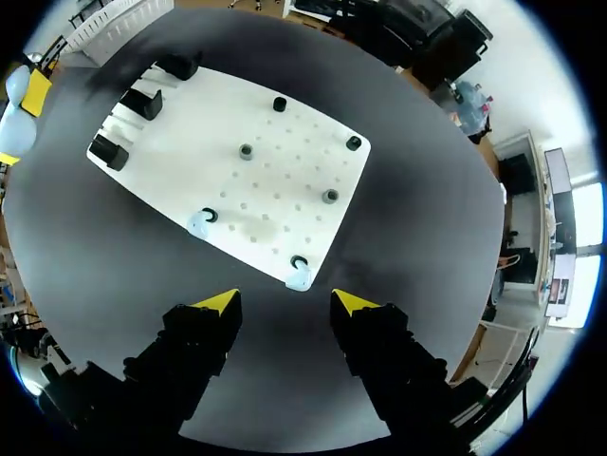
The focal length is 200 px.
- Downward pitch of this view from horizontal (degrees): 77
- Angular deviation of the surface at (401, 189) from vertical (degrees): 90
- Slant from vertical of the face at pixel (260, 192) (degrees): 90
